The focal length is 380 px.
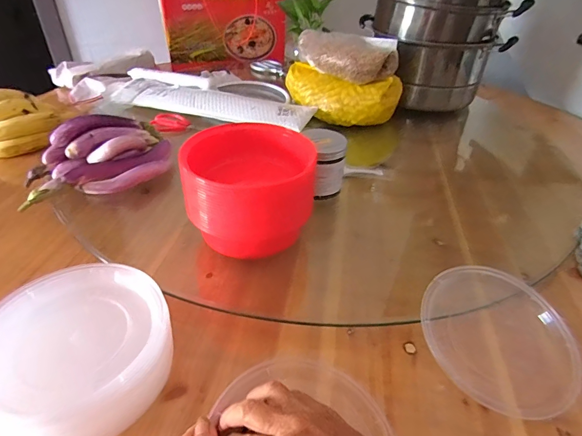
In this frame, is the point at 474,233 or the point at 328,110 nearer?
the point at 474,233

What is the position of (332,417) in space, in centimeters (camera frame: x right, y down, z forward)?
(3.4, 16.1, 30.4)

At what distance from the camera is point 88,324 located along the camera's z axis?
1.270 feet

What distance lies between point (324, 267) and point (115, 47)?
1.208 meters

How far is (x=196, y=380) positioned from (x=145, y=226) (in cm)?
28.2

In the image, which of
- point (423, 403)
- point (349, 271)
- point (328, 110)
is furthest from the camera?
point (328, 110)

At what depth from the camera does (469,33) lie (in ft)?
2.804

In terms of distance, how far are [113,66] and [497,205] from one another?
102.3 centimetres

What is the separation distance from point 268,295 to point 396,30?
28.64 inches

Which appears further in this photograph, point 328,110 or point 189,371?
point 328,110

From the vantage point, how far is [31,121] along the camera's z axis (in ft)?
2.454

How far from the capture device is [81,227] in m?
0.581

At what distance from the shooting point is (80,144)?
622 millimetres

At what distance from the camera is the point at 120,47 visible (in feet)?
4.284

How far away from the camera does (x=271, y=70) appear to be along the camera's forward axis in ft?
3.685

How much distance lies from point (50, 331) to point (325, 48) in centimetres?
69.7

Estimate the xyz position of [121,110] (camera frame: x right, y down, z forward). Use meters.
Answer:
(-0.412, -0.262, 0.915)

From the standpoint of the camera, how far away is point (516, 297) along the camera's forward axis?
1.526 feet

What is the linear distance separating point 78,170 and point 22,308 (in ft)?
0.885

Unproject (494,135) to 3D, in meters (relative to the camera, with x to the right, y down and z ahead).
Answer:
(0.600, -0.245, 1.108)

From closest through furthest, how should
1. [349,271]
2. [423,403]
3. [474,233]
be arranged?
[423,403], [349,271], [474,233]

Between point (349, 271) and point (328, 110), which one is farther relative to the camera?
point (328, 110)

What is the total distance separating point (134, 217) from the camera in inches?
24.06
